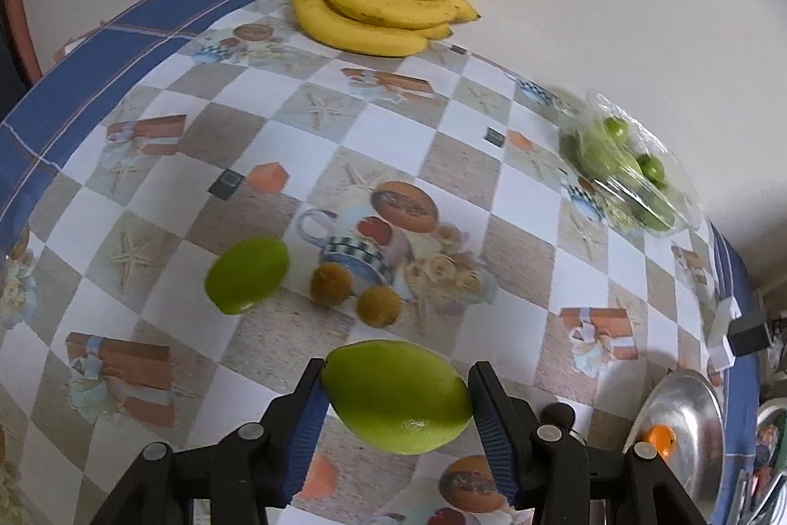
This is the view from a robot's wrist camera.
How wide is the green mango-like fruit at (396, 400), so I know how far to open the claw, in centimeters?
4.1cm or so.
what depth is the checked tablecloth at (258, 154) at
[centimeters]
It's roughly 23.5cm from the lens.
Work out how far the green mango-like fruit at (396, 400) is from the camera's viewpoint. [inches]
About 3.7in.
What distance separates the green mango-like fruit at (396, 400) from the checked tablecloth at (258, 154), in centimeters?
That's roughly 22.0cm.
